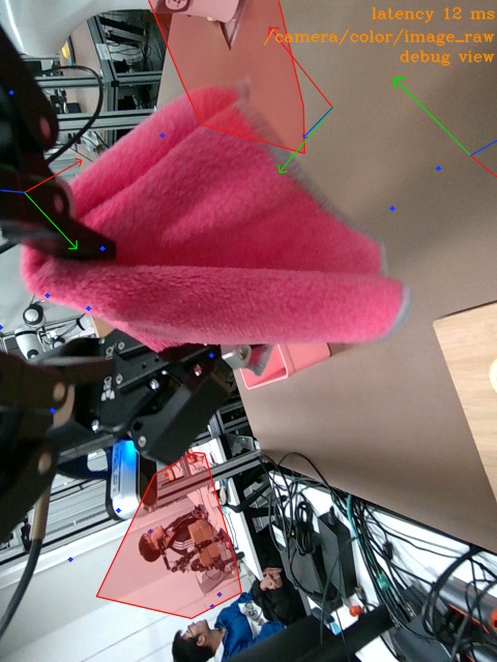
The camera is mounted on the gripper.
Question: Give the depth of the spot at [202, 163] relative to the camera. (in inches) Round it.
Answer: Close to 6 in.

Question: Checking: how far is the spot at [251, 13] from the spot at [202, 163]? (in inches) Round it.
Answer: That's roughly 29 in.

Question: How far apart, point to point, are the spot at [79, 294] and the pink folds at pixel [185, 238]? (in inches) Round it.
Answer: I get 2 in.

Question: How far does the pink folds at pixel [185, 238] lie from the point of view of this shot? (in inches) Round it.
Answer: About 7 in from the camera.

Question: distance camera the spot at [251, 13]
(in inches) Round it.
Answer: It's about 27 in away.

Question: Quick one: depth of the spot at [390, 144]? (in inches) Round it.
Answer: That's 20 in.

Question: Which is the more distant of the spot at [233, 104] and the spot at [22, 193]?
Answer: The spot at [233, 104] is further.

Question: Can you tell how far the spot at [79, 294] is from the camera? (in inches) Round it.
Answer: Depth: 6 in.

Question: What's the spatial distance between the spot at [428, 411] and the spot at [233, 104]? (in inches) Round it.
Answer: approx 21 in

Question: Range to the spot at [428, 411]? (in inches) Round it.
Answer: It's about 22 in away.

